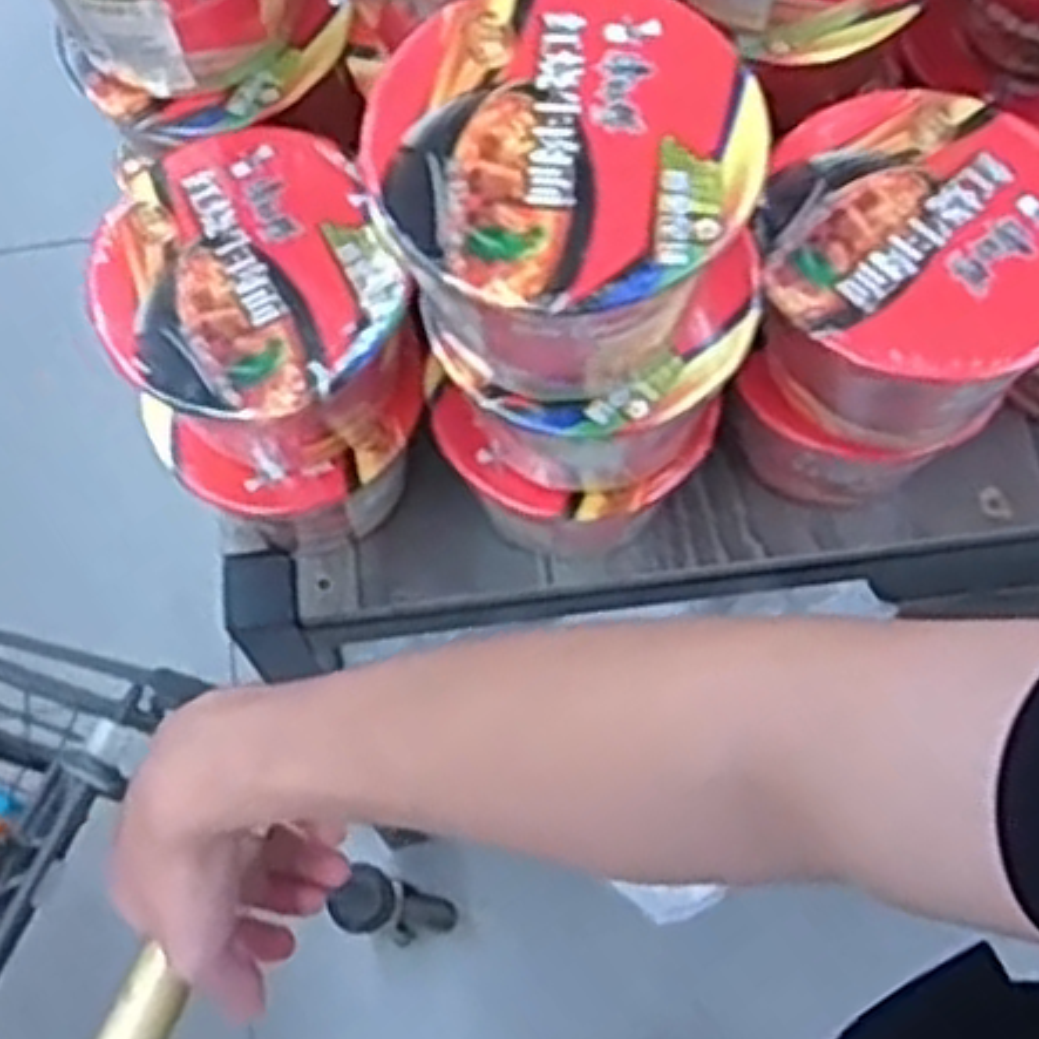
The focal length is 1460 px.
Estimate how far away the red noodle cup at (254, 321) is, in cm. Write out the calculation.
Edges: (273, 125), (273, 473)
Physical span ≈ 15.4 cm
Span in pixels = 473 − 125 = 348 px
Depth = focal length × physical span / span in pixels = 1460 × 15.4 / 348 = 64.6 cm
